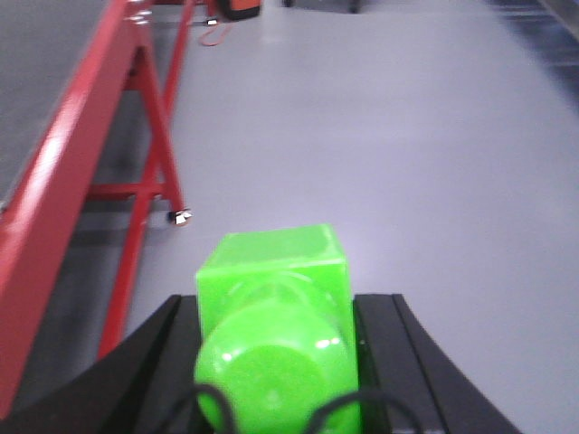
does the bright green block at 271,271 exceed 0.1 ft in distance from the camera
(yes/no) yes
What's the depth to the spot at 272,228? about 4.9 ft
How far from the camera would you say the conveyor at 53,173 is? about 2.0 ft
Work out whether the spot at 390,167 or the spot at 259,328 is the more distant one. the spot at 390,167
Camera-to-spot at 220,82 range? about 6.9 ft
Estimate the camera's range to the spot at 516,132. about 6.1 ft
